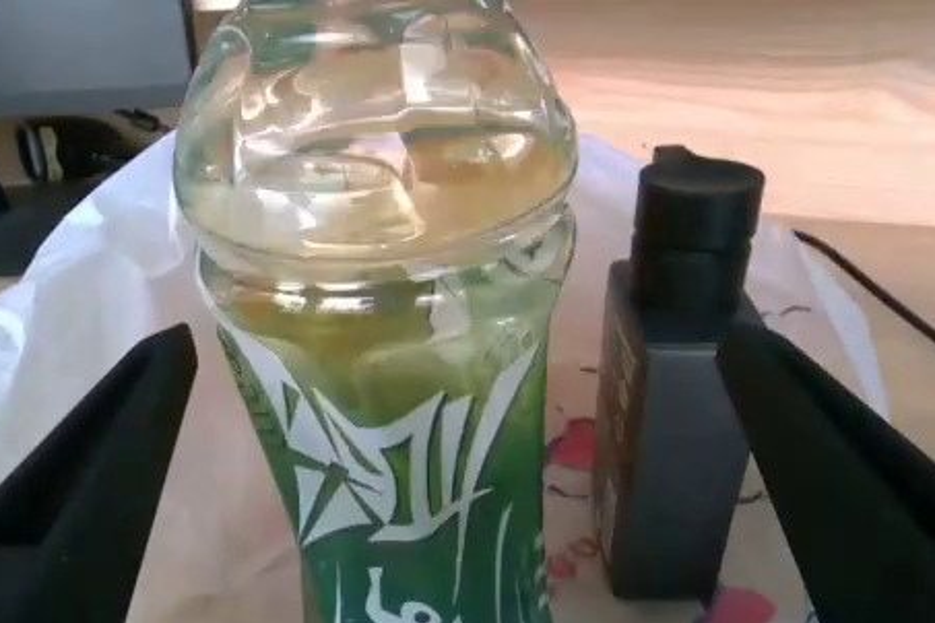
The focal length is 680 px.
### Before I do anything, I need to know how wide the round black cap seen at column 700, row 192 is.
0.029 metres

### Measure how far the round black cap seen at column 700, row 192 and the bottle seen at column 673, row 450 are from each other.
0.068 metres

